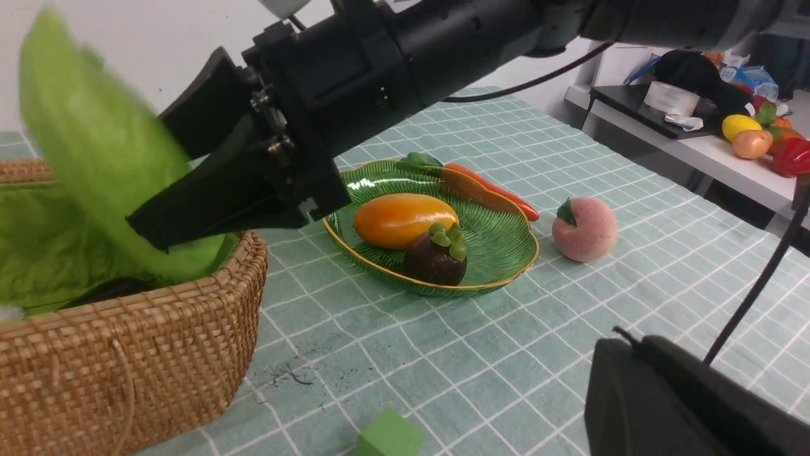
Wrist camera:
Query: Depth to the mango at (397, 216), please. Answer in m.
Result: 0.588 metres.
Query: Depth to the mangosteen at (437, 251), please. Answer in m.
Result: 0.558 metres.
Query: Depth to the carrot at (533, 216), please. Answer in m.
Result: 0.726 metres.
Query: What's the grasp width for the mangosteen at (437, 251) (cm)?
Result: I'd put it at 6.1 centimetres.
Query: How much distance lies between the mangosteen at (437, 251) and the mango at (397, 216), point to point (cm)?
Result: Roughly 6.1 centimetres.
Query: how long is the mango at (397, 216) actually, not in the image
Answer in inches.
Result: It comes to about 3.8 inches.
